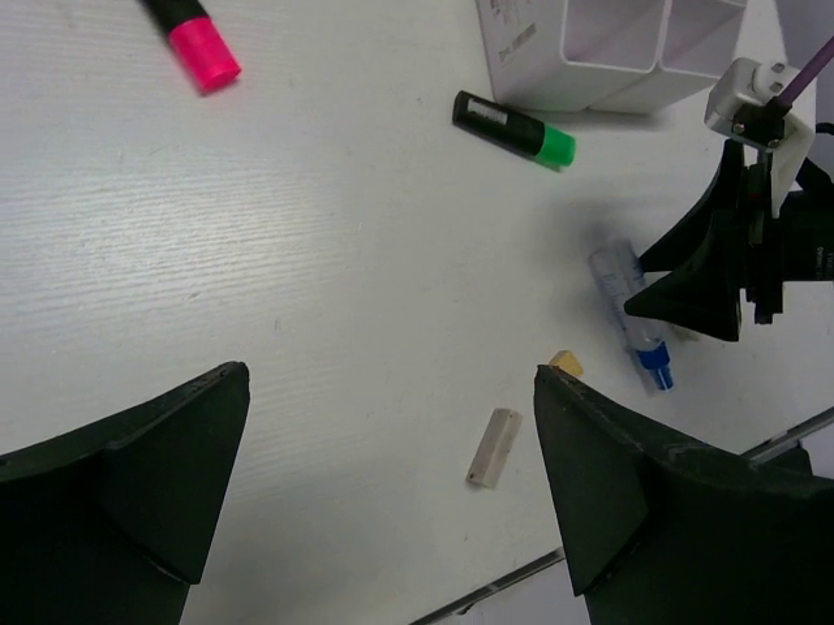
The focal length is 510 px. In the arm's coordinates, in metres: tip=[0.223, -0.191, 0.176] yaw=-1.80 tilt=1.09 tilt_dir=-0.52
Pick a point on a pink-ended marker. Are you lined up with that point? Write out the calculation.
Pink-ended marker: at (192, 35)
Spot straight below the gripper: (261, 378)
Offset right in the image ≈ -0.051 m
Offset up in the image ≈ 0.186 m
Image right, in the arm's axes = (cos(yaw), sin(yaw)) = (cos(-1.80), sin(-1.80)) = (-0.227, -0.974)
Image up, in the arm's axes = (-sin(yaw), cos(yaw)) = (0.974, -0.227)
Move = offset right × image right + offset up × image up = -0.051 × (-0.227, -0.974) + 0.186 × (0.974, -0.227) = (0.193, 0.007) m
New position = tip + move = (0.223, -0.191) + (0.193, 0.007) = (0.416, -0.184) m
Length of the move = √(0.193² + 0.007²) = 0.193 m
Lined up (within 0.02 m)? 0.193 ≥ 0.02, so no
